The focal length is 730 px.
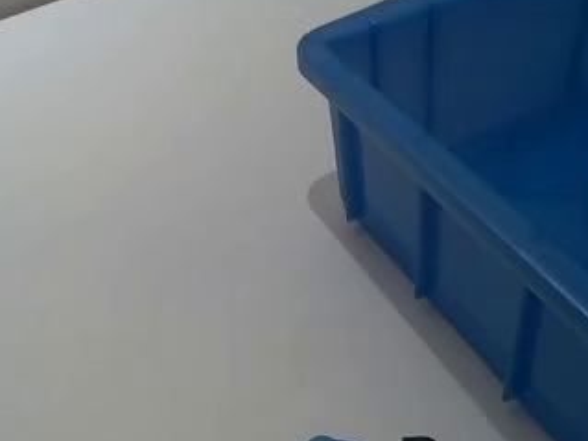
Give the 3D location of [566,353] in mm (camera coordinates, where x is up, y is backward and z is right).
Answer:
(-31, -170, 62)

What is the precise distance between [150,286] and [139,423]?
0.181 ft

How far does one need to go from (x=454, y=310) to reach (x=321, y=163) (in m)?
0.098

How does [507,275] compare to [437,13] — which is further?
[437,13]

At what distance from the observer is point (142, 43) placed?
1.267 feet

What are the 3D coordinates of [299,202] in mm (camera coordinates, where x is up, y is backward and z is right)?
(7, -285, 2)

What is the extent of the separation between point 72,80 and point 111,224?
0.380 ft

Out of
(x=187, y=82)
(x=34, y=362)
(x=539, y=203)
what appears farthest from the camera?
(x=187, y=82)

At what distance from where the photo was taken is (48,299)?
25.9cm

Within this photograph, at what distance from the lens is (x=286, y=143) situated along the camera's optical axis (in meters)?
0.312

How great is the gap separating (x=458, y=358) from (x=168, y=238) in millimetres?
116

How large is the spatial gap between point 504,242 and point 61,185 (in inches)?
8.09

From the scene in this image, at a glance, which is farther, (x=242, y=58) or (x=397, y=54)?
(x=242, y=58)

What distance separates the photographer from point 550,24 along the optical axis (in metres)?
0.276

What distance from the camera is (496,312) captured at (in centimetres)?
19.8

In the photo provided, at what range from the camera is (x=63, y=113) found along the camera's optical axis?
344 millimetres

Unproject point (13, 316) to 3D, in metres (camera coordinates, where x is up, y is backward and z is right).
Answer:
(-0.034, -0.254, -0.100)

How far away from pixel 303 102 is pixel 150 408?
16.4 cm

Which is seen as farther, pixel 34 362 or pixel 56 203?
pixel 56 203

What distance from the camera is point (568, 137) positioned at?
0.293 m

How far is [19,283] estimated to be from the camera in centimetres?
26.6

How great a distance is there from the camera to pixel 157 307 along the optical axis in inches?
9.96

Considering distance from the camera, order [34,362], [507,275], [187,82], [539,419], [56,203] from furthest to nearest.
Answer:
[187,82] > [56,203] > [34,362] > [539,419] > [507,275]
